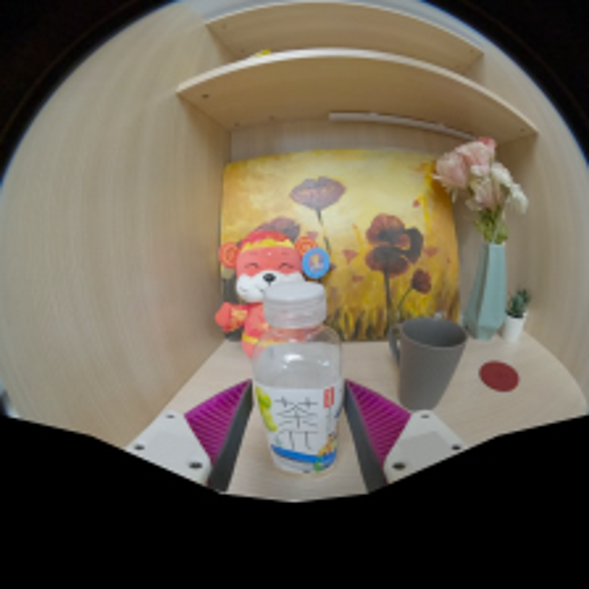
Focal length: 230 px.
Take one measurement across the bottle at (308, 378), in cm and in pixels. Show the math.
Actual size ≈ 5.9 cm
Endpoints: (253, 378), (343, 378)
Size in pixels = 343 - 253 = 90 px
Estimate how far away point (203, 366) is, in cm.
38.7
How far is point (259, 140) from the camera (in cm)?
46.3
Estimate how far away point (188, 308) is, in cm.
35.7
